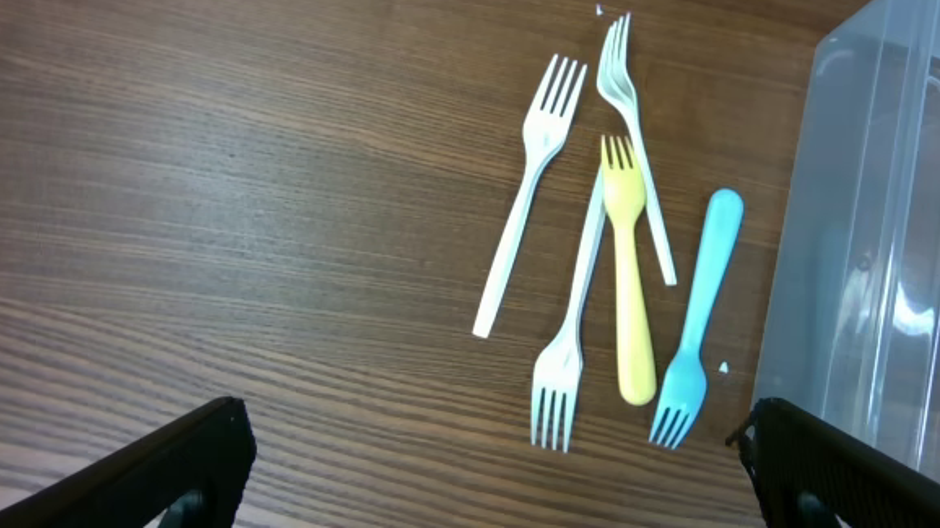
how far sideways is the yellow fork @ (622, 173) from the tool tip
(a) left: 7 cm (b) right: 7 cm
Answer: (b)
How big is the gap between the gripper tips and the blue fork @ (683, 395)?
(a) 13 cm (b) 72 cm (c) 23 cm (d) 41 cm
Answer: (c)
how far is the white fork @ (548, 119) in front of gripper along the direction its pointing
(a) 15 cm (b) 5 cm (c) 25 cm (d) 9 cm
Answer: (c)
What's the forward offset of the yellow fork @ (622, 173) from the fingertips along the tool axis?
(a) 16 cm (b) 23 cm
Answer: (b)
How big is the sideways gap from the hand to the white fork @ (548, 119), and which way?
(a) left: 3 cm (b) right: 3 cm
Answer: (b)
